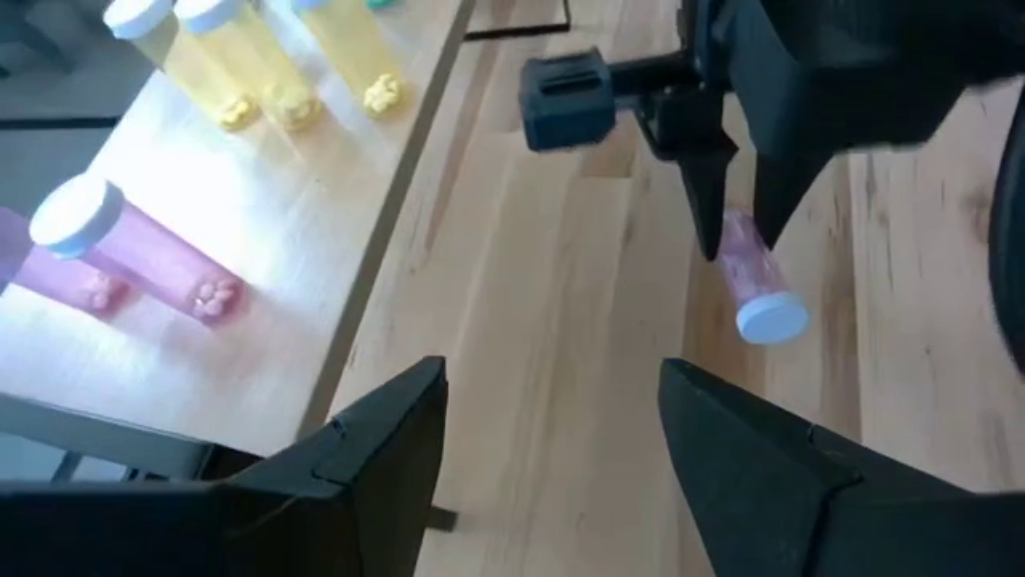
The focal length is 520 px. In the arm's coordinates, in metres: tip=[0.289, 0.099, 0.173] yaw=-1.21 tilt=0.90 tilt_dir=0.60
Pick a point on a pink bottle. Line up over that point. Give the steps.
Pink bottle: at (90, 225)
Going straight down, the gripper lands at: (641, 506)
Offset right in the image ≈ -0.134 m
Offset up in the image ≈ 0.054 m
Image right, in the arm's axes = (cos(yaw), sin(yaw)) = (cos(-1.21), sin(-1.21)) = (0.353, -0.936)
Image up, in the arm's axes = (-sin(yaw), cos(yaw)) = (0.936, 0.353)
Move = offset right * image right + offset up * image up = -0.134 * (0.353, -0.936) + 0.054 * (0.936, 0.353) = (0.003, 0.144) m
Goal = tip + move = (0.289, 0.099) + (0.003, 0.144) = (0.292, 0.243) m
Length of the move = sqrt(0.003^2 + 0.144^2) = 0.144 m
Lined up already (within 0.02 m)? 0.144 >= 0.02, so no
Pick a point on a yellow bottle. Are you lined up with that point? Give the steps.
Yellow bottle: at (229, 29)
Going straight down, the gripper lands at: (641, 506)
Offset right in the image ≈ -0.122 m
Offset up in the image ≈ 0.150 m
Image right, in the arm's axes = (cos(yaw), sin(yaw)) = (cos(-1.21), sin(-1.21)) = (0.353, -0.936)
Image up, in the arm's axes = (-sin(yaw), cos(yaw)) = (0.936, 0.353)
Move = offset right * image right + offset up * image up = -0.122 * (0.353, -0.936) + 0.150 * (0.936, 0.353) = (0.097, 0.167) m
Goal = tip + move = (0.289, 0.099) + (0.097, 0.167) = (0.386, 0.266) m
Length of the move = sqrt(0.097^2 + 0.167^2) = 0.193 m
Lined up (within 0.02 m)? 0.193 >= 0.02, so no
